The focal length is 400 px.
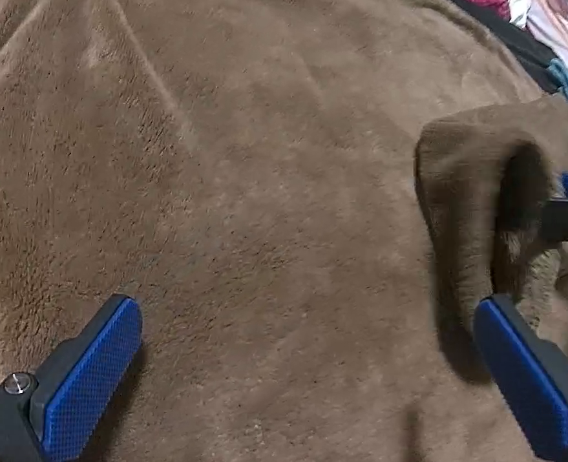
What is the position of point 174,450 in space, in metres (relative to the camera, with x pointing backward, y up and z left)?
(-0.113, -0.073, 0.036)

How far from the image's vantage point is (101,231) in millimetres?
139

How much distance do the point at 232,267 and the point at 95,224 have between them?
0.183 feet

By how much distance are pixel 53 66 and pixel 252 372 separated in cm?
16.2

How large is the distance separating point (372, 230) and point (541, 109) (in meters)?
0.293

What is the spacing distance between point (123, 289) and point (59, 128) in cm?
7.5

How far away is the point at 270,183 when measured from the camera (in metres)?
0.180

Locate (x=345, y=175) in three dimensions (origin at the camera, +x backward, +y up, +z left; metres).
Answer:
(-0.200, 0.028, -0.031)

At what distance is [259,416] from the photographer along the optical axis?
0.130 metres

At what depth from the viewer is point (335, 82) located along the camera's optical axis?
23.1 cm

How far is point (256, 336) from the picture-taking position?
0.475ft

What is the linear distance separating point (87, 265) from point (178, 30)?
0.146 metres

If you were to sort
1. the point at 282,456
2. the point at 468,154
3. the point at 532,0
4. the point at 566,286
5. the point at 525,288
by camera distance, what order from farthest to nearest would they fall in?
1. the point at 532,0
2. the point at 566,286
3. the point at 468,154
4. the point at 525,288
5. the point at 282,456

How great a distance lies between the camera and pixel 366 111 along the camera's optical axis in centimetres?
22.9

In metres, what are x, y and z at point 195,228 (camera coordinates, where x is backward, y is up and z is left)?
(-0.156, 0.001, 0.035)

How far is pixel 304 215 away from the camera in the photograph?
18.0 centimetres

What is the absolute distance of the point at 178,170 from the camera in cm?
16.4

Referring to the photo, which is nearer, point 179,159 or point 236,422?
point 236,422

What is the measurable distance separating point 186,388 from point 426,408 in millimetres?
101

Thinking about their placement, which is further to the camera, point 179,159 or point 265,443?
point 179,159

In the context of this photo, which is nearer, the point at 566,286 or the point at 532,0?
the point at 566,286

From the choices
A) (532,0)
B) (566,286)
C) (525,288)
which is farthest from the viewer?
(532,0)

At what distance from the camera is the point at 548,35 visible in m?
1.145
